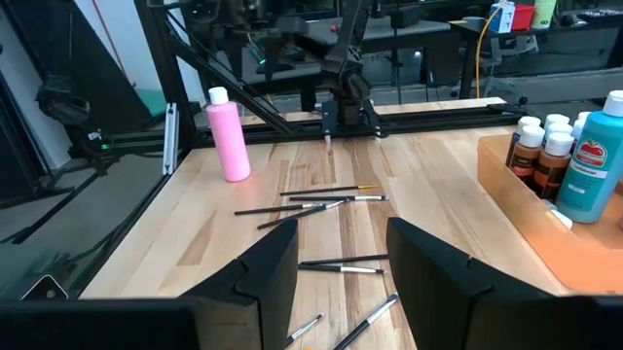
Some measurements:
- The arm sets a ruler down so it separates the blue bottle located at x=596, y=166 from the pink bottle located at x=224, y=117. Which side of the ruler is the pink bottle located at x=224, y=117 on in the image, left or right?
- left
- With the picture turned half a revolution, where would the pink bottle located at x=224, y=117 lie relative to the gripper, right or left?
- right
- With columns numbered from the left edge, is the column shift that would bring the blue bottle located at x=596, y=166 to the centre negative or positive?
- negative
